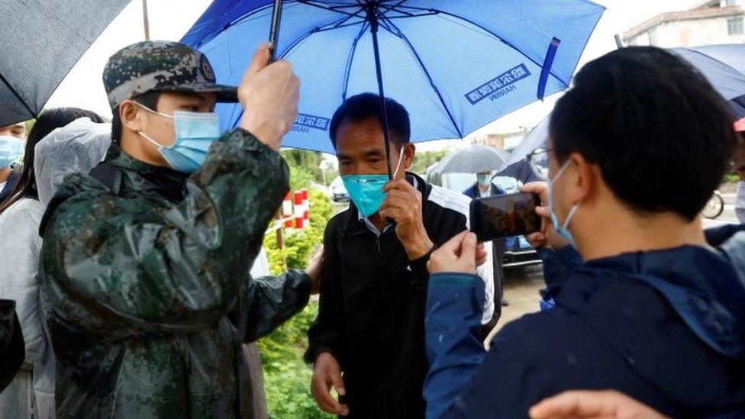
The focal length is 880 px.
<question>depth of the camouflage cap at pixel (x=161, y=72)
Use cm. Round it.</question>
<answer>184 centimetres</answer>
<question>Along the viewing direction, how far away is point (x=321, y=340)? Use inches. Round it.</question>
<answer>96 inches</answer>
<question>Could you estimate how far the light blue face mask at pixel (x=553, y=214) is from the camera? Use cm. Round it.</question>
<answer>156 centimetres</answer>
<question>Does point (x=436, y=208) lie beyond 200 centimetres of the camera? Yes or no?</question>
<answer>Yes</answer>
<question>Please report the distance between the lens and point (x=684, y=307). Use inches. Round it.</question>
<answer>52 inches</answer>
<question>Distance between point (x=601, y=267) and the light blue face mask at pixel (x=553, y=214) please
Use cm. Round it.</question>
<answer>18 centimetres</answer>
